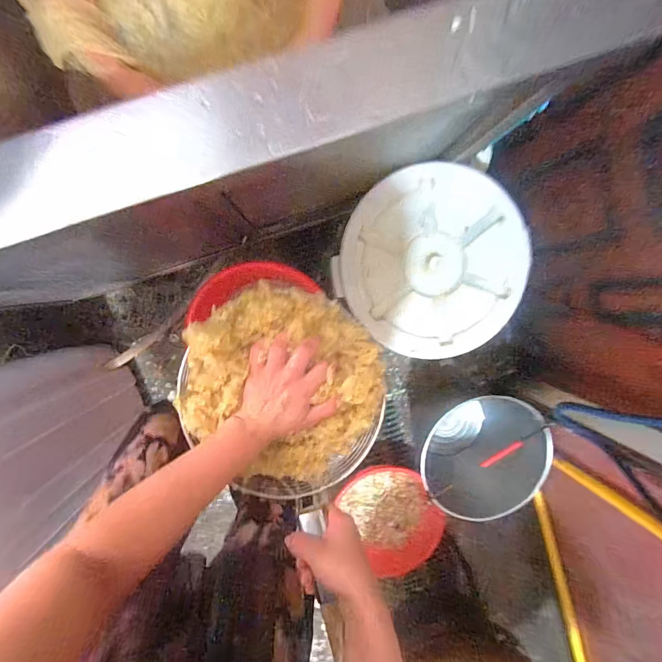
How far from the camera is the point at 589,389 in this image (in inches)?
35.14

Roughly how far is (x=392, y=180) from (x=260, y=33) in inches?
12.84

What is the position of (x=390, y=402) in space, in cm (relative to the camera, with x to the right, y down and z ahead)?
(18.9, 22.9, 119.5)

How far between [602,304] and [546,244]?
18.2 centimetres

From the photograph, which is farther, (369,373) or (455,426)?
(455,426)

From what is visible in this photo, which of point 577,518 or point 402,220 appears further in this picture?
point 577,518

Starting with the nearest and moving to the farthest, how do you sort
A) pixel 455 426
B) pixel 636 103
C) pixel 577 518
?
pixel 636 103 < pixel 577 518 < pixel 455 426

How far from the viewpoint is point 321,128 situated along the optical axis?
1.121 feet

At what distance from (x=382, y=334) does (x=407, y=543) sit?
0.819 meters

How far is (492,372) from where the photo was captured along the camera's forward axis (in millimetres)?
1172

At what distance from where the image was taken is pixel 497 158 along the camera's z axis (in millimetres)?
868

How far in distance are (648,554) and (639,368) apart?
0.383m

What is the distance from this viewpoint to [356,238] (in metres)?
0.736

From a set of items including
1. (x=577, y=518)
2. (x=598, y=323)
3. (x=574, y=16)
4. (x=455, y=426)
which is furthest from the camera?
(x=455, y=426)

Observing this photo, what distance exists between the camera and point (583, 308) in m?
0.847

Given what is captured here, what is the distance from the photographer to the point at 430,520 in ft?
3.858

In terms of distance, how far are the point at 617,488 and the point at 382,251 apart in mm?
673

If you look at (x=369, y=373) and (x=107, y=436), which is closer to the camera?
(x=369, y=373)

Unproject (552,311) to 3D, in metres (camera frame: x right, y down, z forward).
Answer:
(0.557, -0.048, 0.939)

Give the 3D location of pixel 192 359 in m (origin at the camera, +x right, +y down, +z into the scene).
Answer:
(-0.162, 0.033, 0.441)

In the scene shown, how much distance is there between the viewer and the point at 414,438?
1.184 m

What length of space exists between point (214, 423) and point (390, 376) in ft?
2.662

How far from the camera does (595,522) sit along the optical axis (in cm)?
91.2
